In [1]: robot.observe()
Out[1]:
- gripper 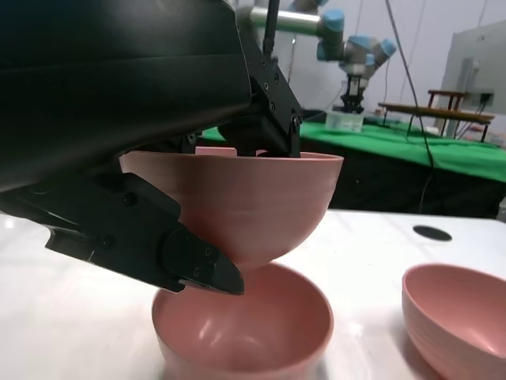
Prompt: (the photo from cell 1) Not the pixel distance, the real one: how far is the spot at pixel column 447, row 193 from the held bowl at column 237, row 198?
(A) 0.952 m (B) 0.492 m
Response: (A) 0.952 m

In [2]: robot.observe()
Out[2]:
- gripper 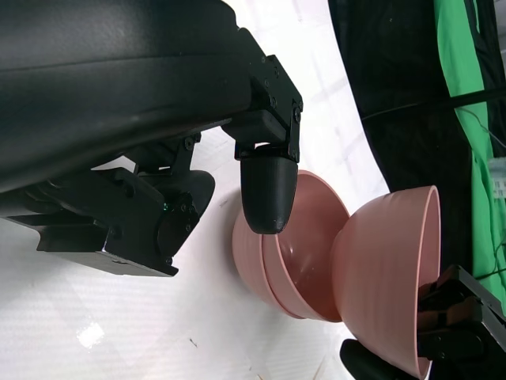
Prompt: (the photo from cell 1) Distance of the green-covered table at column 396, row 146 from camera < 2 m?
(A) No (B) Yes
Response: (B) Yes

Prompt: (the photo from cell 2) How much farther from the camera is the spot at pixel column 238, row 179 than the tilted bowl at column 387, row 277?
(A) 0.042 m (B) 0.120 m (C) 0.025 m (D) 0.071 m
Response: (B) 0.120 m

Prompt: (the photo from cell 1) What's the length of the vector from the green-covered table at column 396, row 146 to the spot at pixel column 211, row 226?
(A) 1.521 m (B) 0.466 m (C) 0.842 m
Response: (C) 0.842 m

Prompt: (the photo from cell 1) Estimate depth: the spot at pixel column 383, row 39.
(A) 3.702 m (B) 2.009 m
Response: (B) 2.009 m

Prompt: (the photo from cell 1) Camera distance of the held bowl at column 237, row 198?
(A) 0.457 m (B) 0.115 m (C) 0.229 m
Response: (B) 0.115 m

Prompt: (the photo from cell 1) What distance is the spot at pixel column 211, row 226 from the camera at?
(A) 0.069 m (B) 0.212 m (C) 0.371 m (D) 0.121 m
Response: (D) 0.121 m

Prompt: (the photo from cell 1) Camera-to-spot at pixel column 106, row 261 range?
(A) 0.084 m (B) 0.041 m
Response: (A) 0.084 m

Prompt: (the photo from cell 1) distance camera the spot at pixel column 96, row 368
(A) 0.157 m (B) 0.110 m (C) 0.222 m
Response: (C) 0.222 m

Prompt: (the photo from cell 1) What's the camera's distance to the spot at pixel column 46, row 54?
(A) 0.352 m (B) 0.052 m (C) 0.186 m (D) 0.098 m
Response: (B) 0.052 m

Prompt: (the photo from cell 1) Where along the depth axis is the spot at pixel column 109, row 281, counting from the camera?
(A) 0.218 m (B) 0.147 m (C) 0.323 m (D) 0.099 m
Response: (C) 0.323 m

